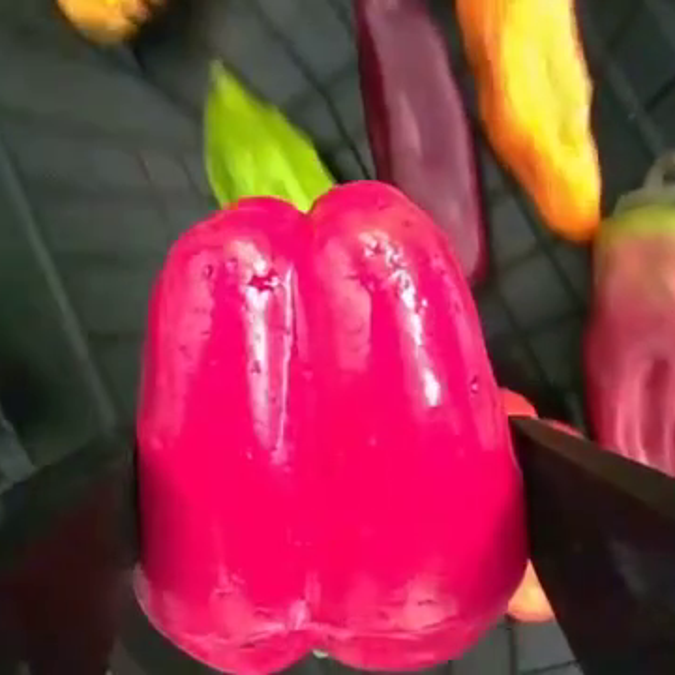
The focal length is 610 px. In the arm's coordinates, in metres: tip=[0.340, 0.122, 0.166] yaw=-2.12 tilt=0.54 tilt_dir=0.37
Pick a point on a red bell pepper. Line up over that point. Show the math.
Red bell pepper: at (325, 413)
Going straight down, the gripper lands at: (337, 443)
Offset right in the picture ≈ 0.004 m
Offset up in the picture ≈ 0.008 m
Picture right, in the arm's axes = (cos(yaw), sin(yaw)) = (cos(-2.12), sin(-2.12)) = (-0.522, -0.853)
Picture up, in the arm's axes = (-sin(yaw), cos(yaw)) = (0.853, -0.522)
Move = offset right × picture right + offset up × picture up = 0.004 × (-0.522, -0.853) + 0.008 × (0.853, -0.522) = (0.005, -0.008) m
New position = tip + move = (0.340, 0.122) + (0.005, -0.008) = (0.345, 0.114) m
Length of the move = √(0.005² + (-0.008)²) = 0.009 m
Lined up before the move (within 0.02 m)? 0.009 < 0.02, so yes
